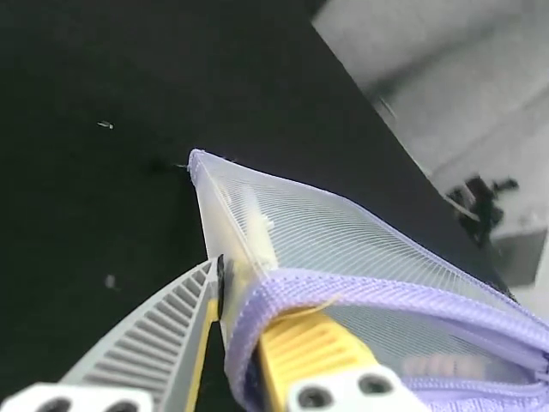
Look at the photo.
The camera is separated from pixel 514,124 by 59.2cm.
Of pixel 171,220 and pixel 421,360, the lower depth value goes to pixel 421,360.
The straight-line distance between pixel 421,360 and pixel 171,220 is 19.2cm.
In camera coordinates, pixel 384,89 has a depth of 68.2cm.
